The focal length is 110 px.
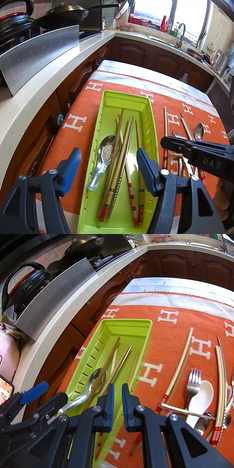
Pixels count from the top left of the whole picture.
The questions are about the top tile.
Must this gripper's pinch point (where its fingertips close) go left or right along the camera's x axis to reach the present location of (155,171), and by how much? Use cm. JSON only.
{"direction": "right", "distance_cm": 4.4}

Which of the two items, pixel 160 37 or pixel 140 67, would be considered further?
pixel 160 37

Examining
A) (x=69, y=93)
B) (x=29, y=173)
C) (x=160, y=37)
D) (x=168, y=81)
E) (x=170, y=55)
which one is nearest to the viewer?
(x=29, y=173)

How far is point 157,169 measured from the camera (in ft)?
0.262

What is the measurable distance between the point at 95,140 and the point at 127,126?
0.324ft

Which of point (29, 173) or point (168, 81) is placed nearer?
point (29, 173)

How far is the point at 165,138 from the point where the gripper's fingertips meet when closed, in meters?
0.092

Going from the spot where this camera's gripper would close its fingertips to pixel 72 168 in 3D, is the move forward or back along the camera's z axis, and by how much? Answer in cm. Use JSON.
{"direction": "back", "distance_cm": 4.4}

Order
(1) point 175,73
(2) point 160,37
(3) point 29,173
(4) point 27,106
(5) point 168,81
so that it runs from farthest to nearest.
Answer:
1. (2) point 160,37
2. (1) point 175,73
3. (5) point 168,81
4. (3) point 29,173
5. (4) point 27,106

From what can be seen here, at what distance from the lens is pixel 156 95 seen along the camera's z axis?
14.66 inches

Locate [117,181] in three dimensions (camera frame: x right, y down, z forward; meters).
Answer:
(0.002, 0.114, 0.173)

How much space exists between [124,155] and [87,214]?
13.4 cm

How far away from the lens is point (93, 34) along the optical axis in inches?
20.61

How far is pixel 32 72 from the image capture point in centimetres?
18.5

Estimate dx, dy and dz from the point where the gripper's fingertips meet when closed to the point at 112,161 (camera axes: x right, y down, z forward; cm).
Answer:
(0.4, 4.2, 6.7)

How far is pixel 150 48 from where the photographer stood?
80.4 centimetres

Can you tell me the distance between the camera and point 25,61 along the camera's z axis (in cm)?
14.8

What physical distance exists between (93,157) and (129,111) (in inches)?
6.42

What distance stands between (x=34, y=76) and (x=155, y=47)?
94.5 cm

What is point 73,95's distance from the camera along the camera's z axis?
38.8 cm

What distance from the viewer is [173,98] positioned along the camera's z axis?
38.6 cm

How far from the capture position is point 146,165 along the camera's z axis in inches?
3.44

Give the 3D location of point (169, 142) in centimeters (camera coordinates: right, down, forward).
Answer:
(7.9, 3.6, 14.8)

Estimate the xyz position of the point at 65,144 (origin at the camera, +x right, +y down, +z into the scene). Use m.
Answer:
(-0.107, 0.056, 0.208)

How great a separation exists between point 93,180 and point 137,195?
87 mm

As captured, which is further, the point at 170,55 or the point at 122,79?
the point at 170,55

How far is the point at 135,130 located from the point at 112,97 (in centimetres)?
9.8
